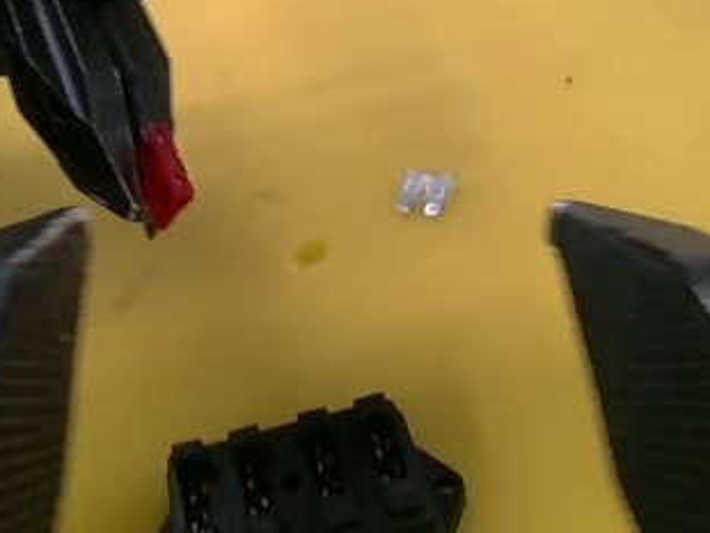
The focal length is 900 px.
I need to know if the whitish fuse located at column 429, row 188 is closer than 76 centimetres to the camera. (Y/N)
Y

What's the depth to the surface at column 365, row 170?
Around 33.8 centimetres

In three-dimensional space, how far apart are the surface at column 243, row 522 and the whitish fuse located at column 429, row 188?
Around 14.7 centimetres

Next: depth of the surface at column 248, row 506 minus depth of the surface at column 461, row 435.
Around -4.1 centimetres

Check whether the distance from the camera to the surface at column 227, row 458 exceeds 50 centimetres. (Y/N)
N

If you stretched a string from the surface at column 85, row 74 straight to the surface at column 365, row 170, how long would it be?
Around 16.5 centimetres

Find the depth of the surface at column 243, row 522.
Around 21.5 centimetres

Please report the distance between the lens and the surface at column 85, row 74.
Around 18.4 centimetres

